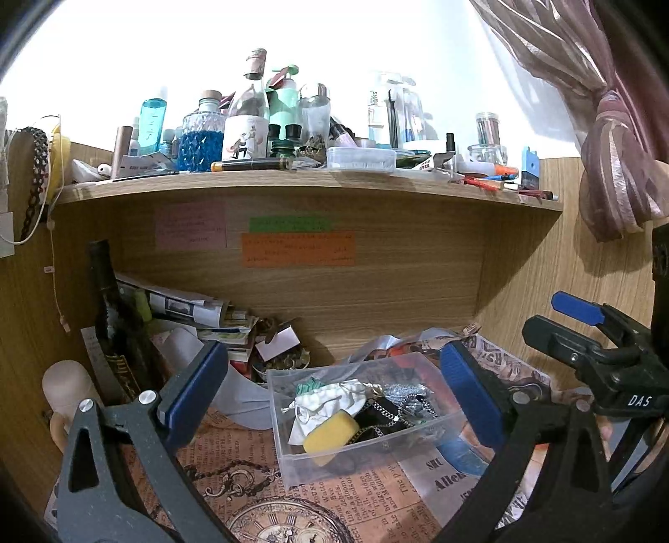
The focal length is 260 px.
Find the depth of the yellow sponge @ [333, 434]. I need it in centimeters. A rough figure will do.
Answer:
Looks like 23 cm.
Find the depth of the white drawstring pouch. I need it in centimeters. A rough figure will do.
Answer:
Looks like 28 cm.
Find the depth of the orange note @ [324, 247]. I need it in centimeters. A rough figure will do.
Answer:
Looks like 47 cm.
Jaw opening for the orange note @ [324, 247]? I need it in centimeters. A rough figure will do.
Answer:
Looks like 6 cm.
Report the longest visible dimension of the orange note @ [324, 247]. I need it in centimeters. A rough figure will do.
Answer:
That's around 21 cm.
